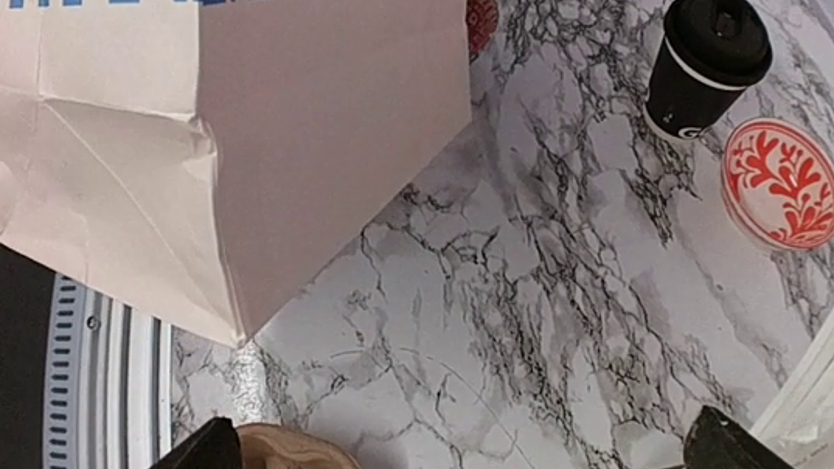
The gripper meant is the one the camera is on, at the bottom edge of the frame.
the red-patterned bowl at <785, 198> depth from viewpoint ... 0.401 m
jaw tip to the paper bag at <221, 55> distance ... 0.105 m
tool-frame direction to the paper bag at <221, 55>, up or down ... up
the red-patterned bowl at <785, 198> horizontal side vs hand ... right
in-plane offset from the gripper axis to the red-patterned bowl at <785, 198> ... right by 0.279 m / down by 0.099 m
